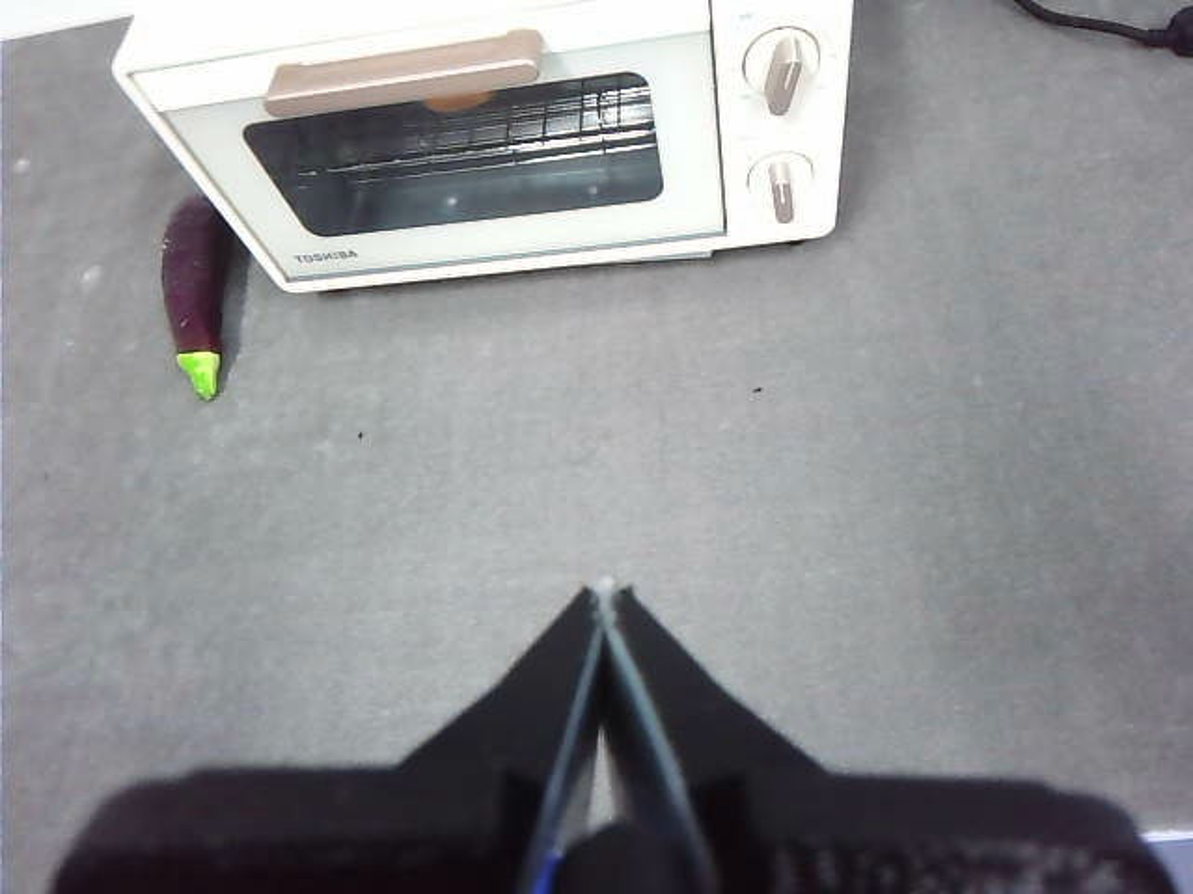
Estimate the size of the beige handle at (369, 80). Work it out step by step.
True size: about 13.0 cm
Endpoints: (267, 96), (542, 55)
Size in pixels = sqrt((542 - 267)^2 + (96 - 55)^2) = 278 px
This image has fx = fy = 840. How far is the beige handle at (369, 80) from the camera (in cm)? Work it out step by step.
Depth = focal length * true size / size in pixels = 840 * 13.0 / 278 = 39.3 cm
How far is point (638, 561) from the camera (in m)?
0.46
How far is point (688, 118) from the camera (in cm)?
44.0
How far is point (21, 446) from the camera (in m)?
0.56
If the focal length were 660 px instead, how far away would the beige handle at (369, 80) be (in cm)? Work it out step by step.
Depth = focal length * true size / size in pixels = 660 * 13.0 / 278 = 30.9 cm
